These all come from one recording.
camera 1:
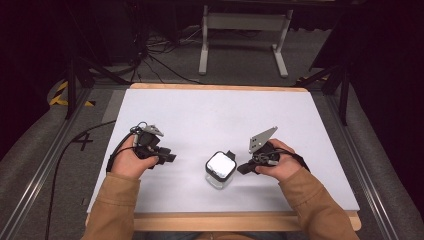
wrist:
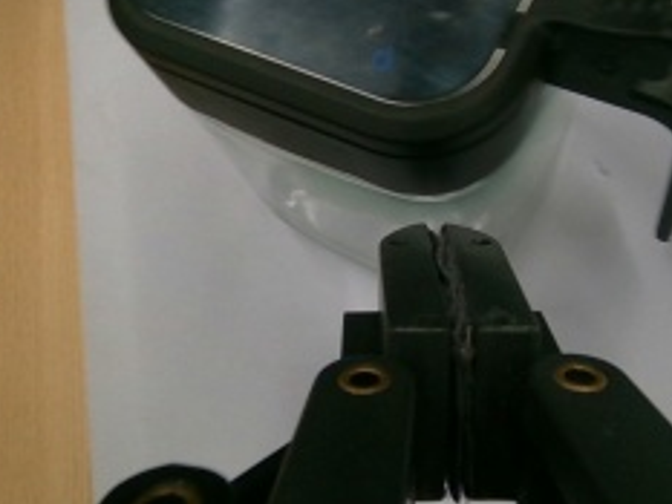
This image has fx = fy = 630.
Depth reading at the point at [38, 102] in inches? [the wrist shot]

The camera is separated from the point at [38, 102] by 8.6 inches.

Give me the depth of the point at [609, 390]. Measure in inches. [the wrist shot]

The point at [609, 390] appears at a camera distance of 2.6 inches.

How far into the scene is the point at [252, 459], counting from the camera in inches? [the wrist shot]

The picture puts the point at [252, 459] at a depth of 6.4 inches.

